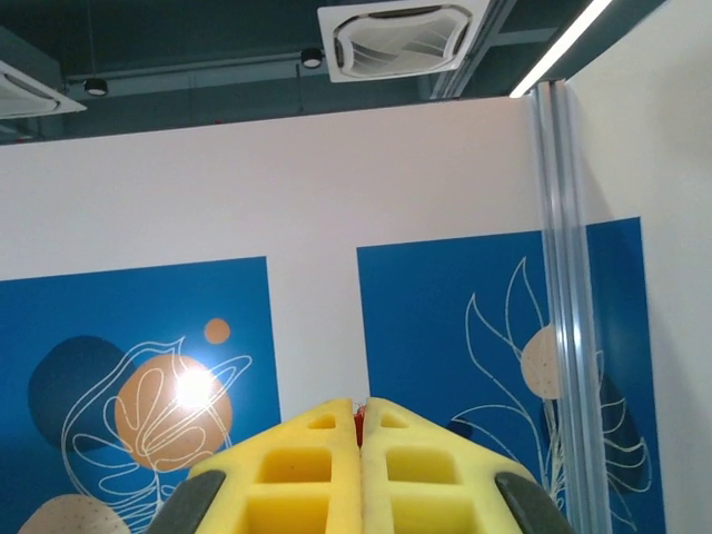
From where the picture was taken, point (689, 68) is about 37.5 cm away.
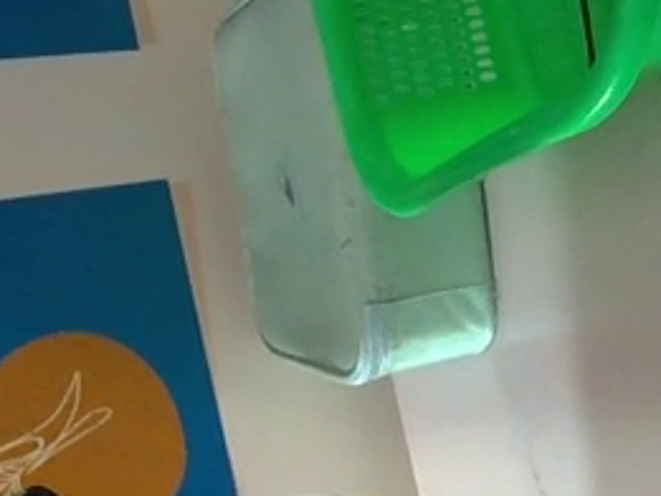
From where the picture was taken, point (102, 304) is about 79.0 cm away.
